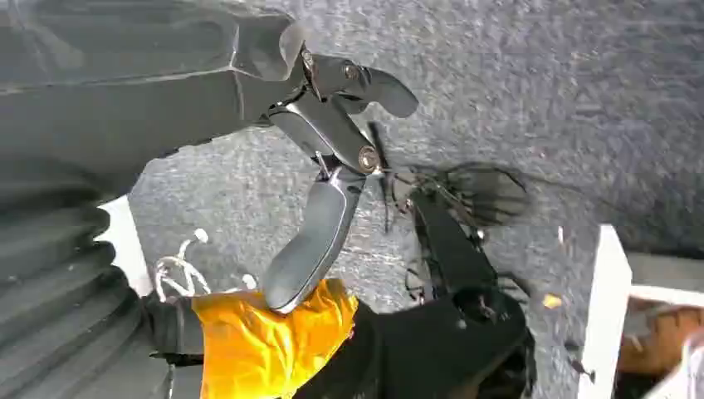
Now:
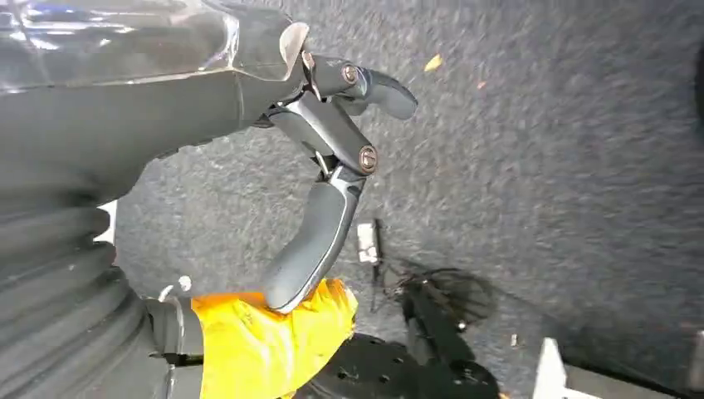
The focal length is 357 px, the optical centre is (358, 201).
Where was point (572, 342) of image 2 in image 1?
[638, 225]
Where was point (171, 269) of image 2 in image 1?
[185, 224]
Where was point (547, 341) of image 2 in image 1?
[604, 229]
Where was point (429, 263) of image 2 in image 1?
[443, 162]
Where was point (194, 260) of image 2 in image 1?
[204, 211]
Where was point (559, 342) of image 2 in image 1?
[619, 231]
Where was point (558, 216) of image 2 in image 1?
[606, 61]
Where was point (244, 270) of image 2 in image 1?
[251, 212]
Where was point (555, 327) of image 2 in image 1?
[615, 209]
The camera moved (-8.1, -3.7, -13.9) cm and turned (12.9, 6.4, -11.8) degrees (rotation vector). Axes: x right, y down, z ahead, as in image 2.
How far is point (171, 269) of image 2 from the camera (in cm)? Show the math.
Same point in image 1: (185, 224)
Lens distortion: small
Without the rotation = (185, 224) rotated by (-12.9, -6.4, 11.8) degrees = (117, 266)
Shift in x = 117 - 171 = -54 px
Pixels from centre = 117 - 358 = -241 px
Depth = (focal length * move right - pixels from centre * move ahead) / shift = (357 * (-8.1) - (-241) * (-13.9)) / (-54) = (-2891.7 - 3349.9) / (-54) = -6241.6 / (-54) = 115.6 cm
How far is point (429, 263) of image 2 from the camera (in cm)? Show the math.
Same point in image 1: (443, 162)
Lens distortion: small
Without the rotation = (443, 162) rotated by (-12.9, -6.4, 11.8) degrees = (400, 256)
Shift in x = 400 - 429 = -29 px
Pixels from centre = 400 - 358 = 42 px
Depth = (focal length * move right - pixels from centre * move ahead) / shift = (357 * (-8.1) - 42 * (-13.9)) / (-29) = (-2891.7 - (-583.8)) / (-29) = -2307.9 / (-29) = 79.6 cm
